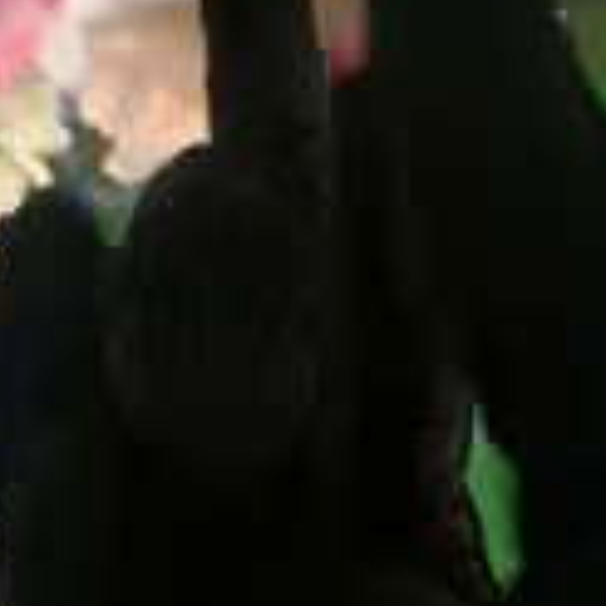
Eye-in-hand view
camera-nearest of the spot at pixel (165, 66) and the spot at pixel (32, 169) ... the spot at pixel (165, 66)
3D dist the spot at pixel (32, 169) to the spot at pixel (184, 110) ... 8.1 cm
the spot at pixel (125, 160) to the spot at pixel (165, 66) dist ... 2.0 cm
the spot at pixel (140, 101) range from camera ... 16.0 cm
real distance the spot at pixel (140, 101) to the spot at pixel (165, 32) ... 1.4 cm
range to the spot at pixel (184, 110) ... 16.3 cm
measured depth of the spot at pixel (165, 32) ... 16.3 cm
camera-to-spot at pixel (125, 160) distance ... 16.4 cm
